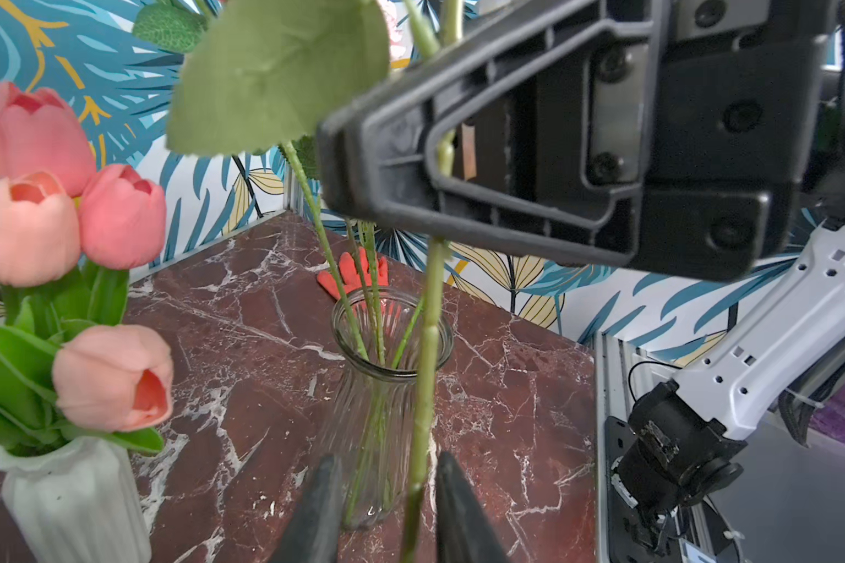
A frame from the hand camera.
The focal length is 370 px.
Q: Would the pink tulip at 113,369 make it through a 20 mm-wide passage? Answer yes or no.
A: No
